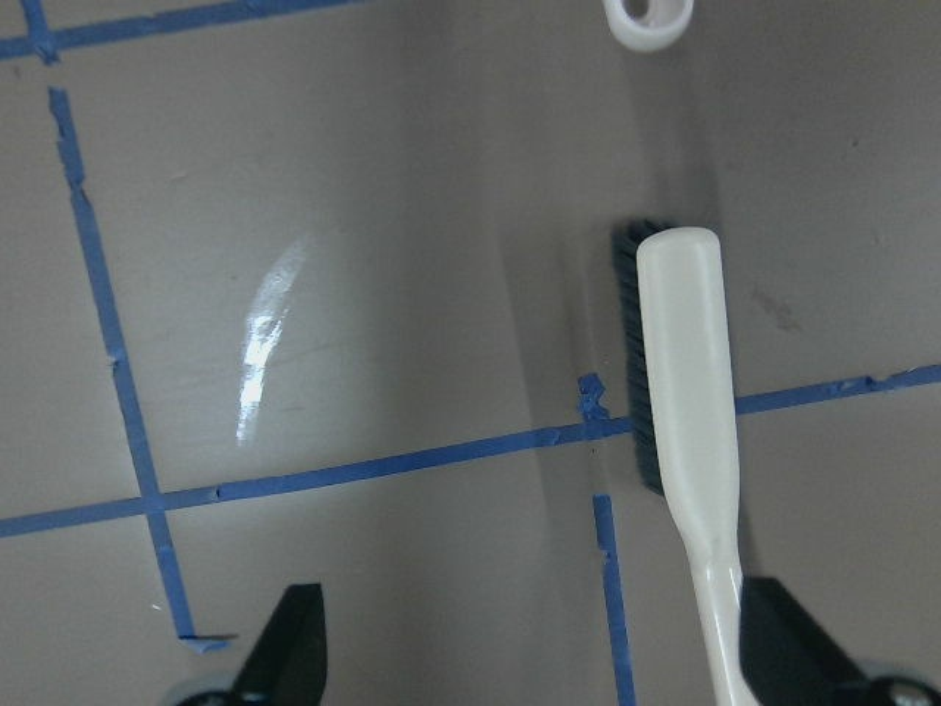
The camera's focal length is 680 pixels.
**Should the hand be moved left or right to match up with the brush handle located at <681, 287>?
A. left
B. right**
B

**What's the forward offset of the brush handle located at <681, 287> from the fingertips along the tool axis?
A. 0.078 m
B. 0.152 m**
B

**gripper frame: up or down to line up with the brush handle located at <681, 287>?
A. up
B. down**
A

